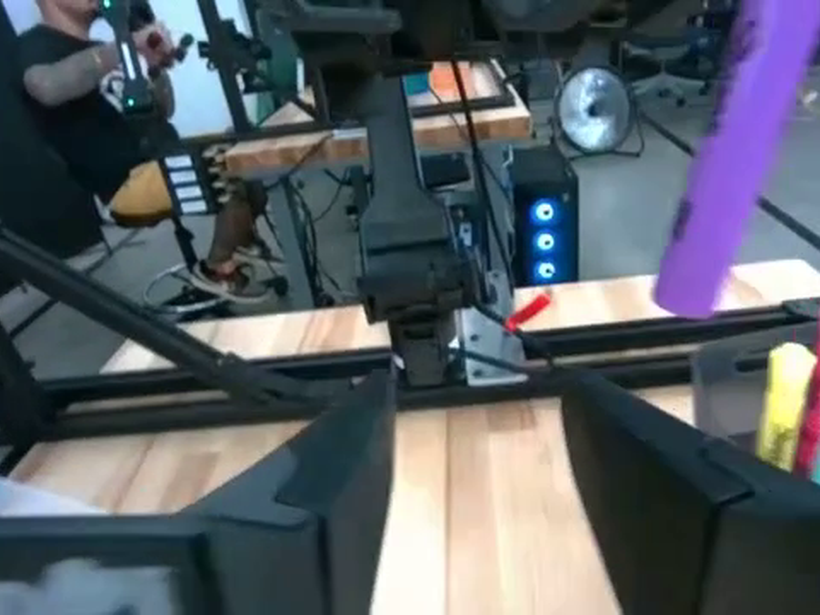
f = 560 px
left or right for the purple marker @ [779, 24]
Right
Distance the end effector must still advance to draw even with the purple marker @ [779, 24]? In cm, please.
About 5 cm
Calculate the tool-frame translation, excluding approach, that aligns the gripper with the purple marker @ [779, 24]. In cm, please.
7 cm right, then 7 cm up
